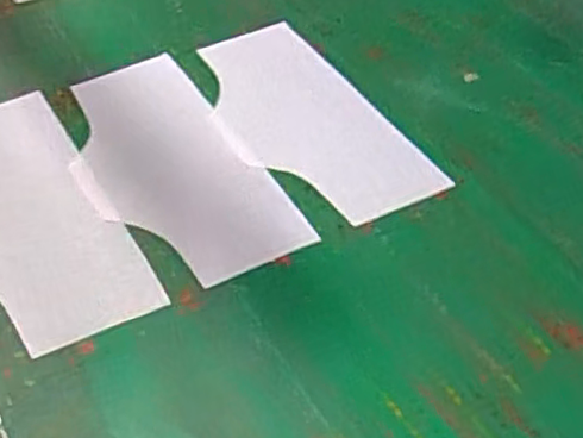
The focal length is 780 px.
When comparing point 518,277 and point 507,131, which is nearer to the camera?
point 518,277

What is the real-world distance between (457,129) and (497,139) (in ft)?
0.144

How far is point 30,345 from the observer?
64.0cm

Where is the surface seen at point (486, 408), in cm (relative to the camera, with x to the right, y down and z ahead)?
(15.2, 14.9, 61.6)

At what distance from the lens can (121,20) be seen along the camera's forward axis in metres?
0.966

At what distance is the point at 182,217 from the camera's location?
0.731 m

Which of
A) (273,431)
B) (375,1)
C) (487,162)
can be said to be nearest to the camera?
(273,431)

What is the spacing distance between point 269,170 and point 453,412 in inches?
11.85

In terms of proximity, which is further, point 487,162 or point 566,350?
point 487,162

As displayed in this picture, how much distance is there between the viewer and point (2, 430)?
59.0 centimetres

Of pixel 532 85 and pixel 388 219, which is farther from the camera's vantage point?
pixel 532 85

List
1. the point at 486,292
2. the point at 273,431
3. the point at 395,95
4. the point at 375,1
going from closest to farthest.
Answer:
1. the point at 273,431
2. the point at 486,292
3. the point at 395,95
4. the point at 375,1

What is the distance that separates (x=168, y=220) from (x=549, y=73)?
48.2 cm

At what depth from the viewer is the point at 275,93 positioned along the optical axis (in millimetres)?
865

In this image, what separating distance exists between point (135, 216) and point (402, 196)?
0.843ft

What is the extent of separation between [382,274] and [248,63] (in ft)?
1.097

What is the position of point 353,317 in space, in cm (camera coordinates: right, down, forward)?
(5.3, 8.4, 67.0)

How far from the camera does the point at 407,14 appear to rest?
0.998 metres

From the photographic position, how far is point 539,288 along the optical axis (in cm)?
68.8

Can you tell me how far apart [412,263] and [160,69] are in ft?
1.229

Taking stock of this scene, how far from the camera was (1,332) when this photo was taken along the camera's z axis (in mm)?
649

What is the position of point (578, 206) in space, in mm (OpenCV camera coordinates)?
(278, -12, 757)

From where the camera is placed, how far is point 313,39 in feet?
3.123
